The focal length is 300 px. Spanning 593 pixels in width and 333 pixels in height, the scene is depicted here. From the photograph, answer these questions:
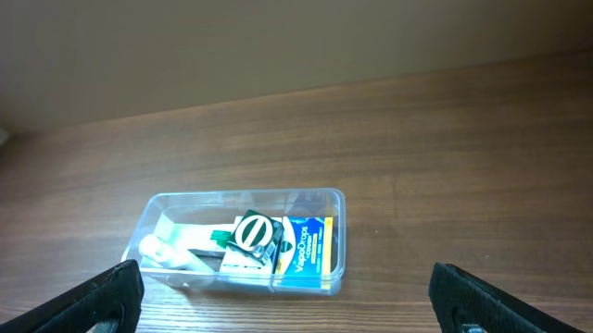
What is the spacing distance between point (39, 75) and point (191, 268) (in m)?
0.683

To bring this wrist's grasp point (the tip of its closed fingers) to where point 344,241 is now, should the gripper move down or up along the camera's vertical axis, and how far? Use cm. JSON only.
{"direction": "down", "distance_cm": 6.3}

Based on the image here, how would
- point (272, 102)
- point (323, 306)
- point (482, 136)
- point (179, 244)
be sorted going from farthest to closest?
1. point (272, 102)
2. point (482, 136)
3. point (179, 244)
4. point (323, 306)

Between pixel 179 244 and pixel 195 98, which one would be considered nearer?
pixel 179 244

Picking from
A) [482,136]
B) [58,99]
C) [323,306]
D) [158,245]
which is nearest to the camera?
[323,306]

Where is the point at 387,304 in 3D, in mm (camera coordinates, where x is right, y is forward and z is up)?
(128, 408, -191)

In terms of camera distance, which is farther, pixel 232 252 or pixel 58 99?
pixel 58 99

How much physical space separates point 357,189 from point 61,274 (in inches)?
22.24

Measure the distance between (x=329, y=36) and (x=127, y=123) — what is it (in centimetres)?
58.8

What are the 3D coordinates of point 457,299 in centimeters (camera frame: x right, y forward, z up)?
(4.5, 8.2, -3.7)

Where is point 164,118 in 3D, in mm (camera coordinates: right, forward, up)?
(-345, 800, 124)

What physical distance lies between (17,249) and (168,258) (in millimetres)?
419

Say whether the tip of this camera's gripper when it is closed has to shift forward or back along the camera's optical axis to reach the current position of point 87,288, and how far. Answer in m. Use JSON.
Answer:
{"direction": "back", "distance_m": 0.024}

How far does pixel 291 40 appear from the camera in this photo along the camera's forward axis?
0.652m

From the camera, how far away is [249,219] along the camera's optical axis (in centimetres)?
45.4

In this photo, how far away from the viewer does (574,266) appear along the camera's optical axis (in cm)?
39.0

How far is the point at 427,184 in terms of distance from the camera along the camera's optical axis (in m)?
0.513

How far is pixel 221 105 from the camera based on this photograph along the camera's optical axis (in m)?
0.782

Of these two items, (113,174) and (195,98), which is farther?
(195,98)

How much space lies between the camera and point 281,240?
1.509 feet

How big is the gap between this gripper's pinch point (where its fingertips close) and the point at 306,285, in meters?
0.339

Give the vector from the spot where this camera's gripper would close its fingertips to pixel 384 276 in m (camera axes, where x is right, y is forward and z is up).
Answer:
(0.132, 0.337, -0.125)

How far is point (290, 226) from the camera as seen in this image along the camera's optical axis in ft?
1.544

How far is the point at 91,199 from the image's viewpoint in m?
0.662

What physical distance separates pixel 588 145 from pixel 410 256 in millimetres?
364

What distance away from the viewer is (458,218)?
46.3 centimetres

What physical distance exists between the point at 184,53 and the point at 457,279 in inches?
28.78
